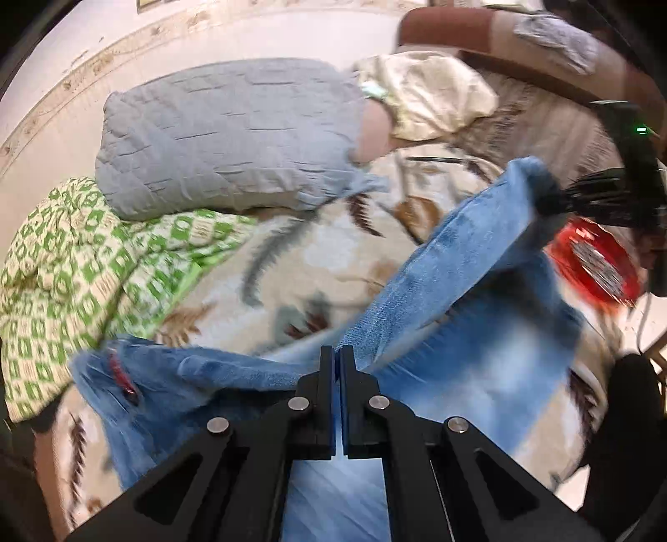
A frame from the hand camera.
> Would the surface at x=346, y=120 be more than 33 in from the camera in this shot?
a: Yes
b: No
b: No
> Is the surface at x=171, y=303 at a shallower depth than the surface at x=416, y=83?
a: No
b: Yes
b: Yes
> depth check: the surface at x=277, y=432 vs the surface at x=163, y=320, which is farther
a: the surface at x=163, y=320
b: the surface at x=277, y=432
a: the surface at x=163, y=320
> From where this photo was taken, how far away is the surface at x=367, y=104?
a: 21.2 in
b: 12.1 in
a: 21.2 in
